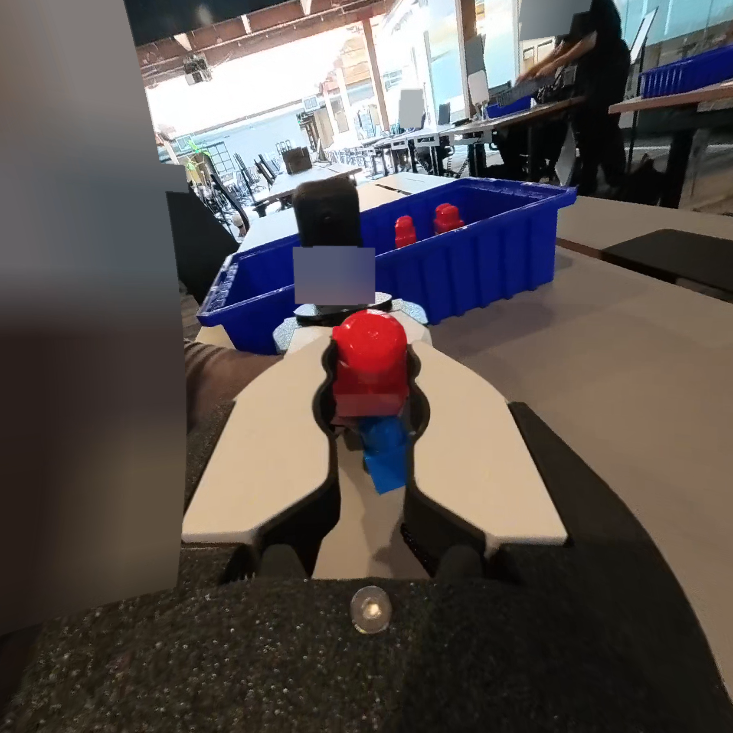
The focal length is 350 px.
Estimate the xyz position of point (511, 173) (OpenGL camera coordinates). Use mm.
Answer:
(1385, 1855, -3360)

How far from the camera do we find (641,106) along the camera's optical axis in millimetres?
1570

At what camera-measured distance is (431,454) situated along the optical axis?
77mm

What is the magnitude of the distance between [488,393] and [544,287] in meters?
0.387

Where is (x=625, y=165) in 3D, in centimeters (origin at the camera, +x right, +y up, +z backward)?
(204.9, 159.0, -276.4)

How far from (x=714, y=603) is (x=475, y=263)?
32.5cm

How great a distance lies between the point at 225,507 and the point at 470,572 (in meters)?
0.045

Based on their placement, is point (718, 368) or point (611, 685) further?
point (718, 368)

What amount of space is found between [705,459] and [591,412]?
65 mm

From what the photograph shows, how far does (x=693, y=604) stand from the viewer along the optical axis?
154 mm

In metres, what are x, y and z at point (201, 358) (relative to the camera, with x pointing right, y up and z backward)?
(-0.168, 0.008, -0.355)

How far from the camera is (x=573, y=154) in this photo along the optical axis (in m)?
2.851

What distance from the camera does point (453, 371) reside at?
0.346ft

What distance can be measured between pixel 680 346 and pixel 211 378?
41.6 centimetres

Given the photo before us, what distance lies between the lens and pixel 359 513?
23.8 centimetres

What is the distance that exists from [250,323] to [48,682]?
1.124ft

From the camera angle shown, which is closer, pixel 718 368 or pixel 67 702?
pixel 67 702

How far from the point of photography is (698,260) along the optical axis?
379mm

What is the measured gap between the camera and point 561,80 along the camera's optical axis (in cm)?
279.6

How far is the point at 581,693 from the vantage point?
4.0 centimetres
